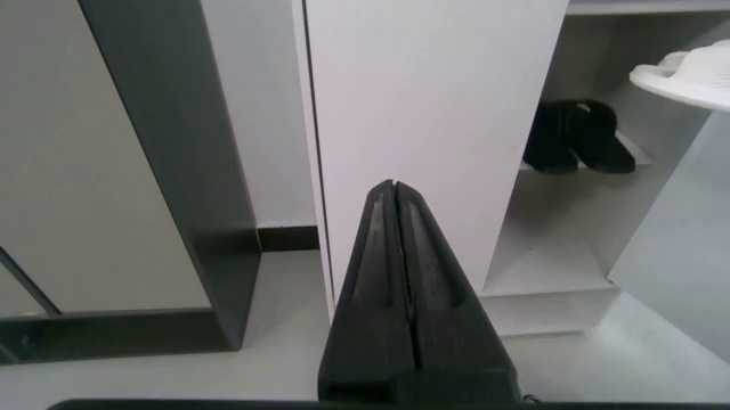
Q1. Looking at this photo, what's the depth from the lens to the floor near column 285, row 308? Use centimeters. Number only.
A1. 76

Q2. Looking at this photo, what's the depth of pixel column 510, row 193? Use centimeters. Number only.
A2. 47

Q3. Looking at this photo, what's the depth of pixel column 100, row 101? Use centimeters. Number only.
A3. 36

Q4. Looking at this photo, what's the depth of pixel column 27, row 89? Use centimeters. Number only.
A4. 36

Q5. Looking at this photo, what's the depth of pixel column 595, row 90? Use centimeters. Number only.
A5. 65

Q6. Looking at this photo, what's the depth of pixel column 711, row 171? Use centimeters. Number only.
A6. 44

